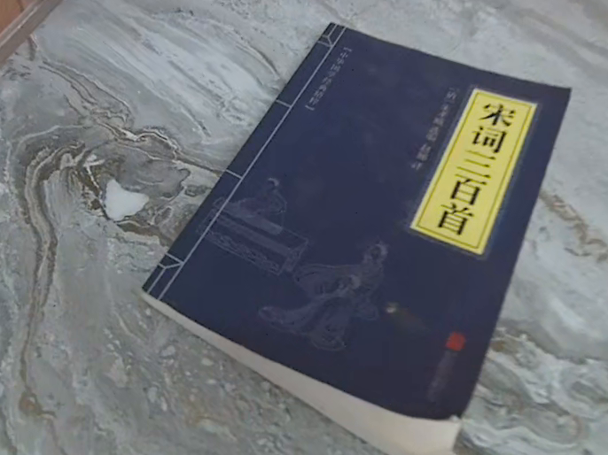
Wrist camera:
Operator: Please work out how wide the dark blue book is. (in millimetres)
Robot: 127
Operator: What distance separates the dark blue book from the camera in millimetres?
Robot: 251
